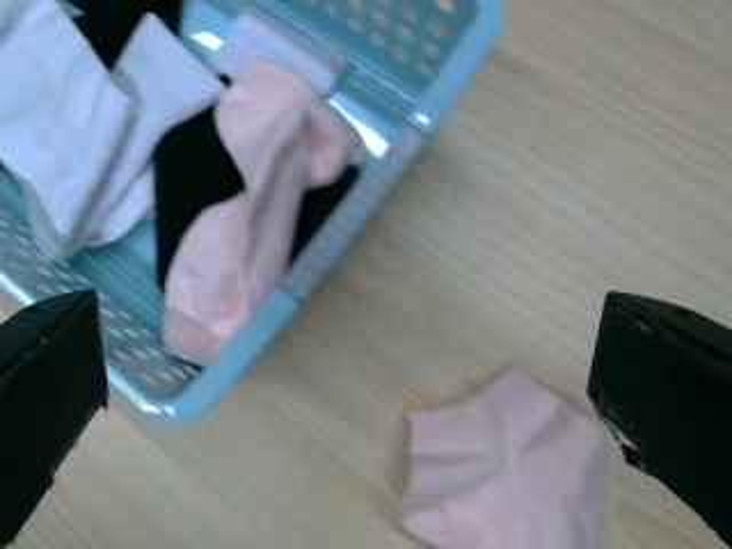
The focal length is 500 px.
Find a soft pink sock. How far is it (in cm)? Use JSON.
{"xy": [506, 492], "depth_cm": 23.9}
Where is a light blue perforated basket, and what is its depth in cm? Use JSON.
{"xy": [415, 44], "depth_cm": 24.2}
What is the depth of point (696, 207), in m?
0.25
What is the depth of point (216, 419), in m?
0.26
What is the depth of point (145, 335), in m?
0.24
